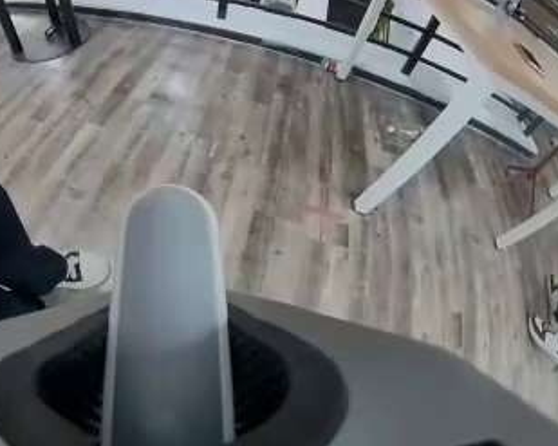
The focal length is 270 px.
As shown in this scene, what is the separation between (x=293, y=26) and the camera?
5.156 feet

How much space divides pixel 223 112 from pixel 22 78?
1.147 meters

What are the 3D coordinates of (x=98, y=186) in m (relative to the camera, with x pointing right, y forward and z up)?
(-0.651, 0.846, 0.110)

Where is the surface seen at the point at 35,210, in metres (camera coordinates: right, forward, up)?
(-0.847, 0.719, 0.000)

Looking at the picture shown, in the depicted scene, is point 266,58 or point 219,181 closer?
point 219,181

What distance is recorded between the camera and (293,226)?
1069mm

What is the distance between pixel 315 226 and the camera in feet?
3.618

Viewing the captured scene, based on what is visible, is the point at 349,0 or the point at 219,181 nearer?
the point at 219,181

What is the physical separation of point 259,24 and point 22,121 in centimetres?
153.6

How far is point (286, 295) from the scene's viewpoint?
95.9cm

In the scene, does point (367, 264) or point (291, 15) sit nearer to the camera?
point (367, 264)

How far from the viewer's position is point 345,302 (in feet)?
3.359

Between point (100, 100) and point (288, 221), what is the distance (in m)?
1.012

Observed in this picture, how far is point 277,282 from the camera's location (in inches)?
37.92

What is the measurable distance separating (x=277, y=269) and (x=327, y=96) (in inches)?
40.15

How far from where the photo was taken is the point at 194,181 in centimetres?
99.8

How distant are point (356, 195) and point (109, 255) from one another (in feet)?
3.306

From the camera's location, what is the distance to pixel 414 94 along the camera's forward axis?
1.721 metres

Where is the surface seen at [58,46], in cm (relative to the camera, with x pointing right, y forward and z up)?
(-124.5, 101.3, 103.1)

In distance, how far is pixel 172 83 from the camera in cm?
116.8

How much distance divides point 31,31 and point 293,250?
6.857ft
